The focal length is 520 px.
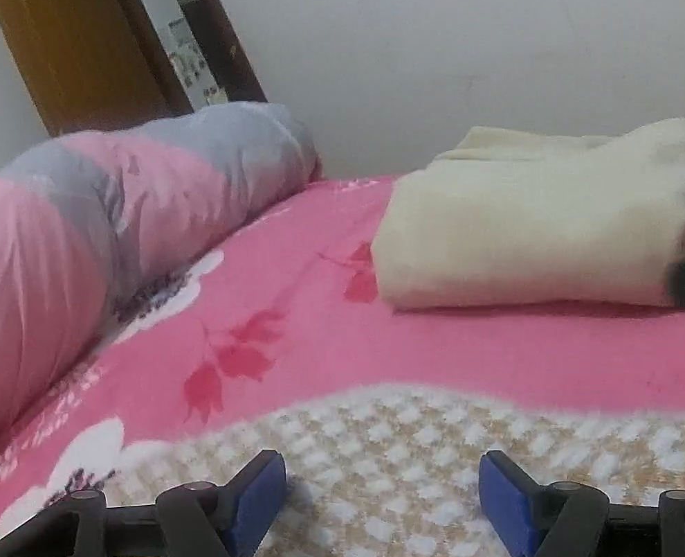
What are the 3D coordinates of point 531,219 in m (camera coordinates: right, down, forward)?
(0.114, -0.037, 0.302)

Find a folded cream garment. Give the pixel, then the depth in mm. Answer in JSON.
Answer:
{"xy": [539, 217], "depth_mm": 299}

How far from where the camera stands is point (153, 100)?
234.1 centimetres

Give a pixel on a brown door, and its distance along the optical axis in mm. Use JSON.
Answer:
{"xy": [68, 25], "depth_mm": 1922}

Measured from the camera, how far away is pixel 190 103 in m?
2.54

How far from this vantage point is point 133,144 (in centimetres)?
79.0

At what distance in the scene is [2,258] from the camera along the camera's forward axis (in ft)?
1.66

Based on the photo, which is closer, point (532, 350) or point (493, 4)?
point (532, 350)

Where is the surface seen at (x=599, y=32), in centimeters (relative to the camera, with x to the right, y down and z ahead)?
(58.0, -59.5, 101.9)

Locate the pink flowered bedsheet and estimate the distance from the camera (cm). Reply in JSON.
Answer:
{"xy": [448, 344], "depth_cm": 32.5}

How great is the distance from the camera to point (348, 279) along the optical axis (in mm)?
479

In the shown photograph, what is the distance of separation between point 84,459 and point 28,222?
0.31m

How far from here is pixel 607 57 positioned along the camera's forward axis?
1039mm

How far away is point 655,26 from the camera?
0.92 meters

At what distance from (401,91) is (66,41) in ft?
5.07

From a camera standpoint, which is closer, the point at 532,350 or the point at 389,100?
the point at 532,350

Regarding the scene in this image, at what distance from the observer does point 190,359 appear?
46.9cm

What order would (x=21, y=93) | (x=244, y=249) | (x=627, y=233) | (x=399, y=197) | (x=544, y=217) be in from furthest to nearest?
(x=21, y=93)
(x=244, y=249)
(x=399, y=197)
(x=544, y=217)
(x=627, y=233)

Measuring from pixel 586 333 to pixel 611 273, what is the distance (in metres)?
0.04

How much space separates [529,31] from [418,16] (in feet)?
1.07
